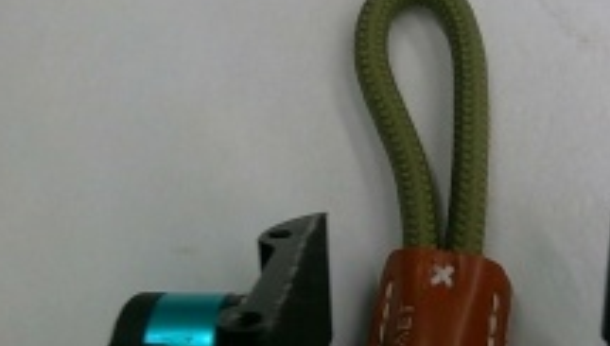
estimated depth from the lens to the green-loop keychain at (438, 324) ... 9.8 centimetres.
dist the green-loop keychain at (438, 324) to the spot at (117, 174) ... 7.3 centimetres.
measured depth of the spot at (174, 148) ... 13.5 centimetres.
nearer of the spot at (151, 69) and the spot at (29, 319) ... The spot at (29, 319).
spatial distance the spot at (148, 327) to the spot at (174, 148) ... 6.3 centimetres.
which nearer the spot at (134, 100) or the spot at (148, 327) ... The spot at (148, 327).
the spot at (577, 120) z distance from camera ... 12.5 centimetres.
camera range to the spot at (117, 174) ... 13.4 centimetres.
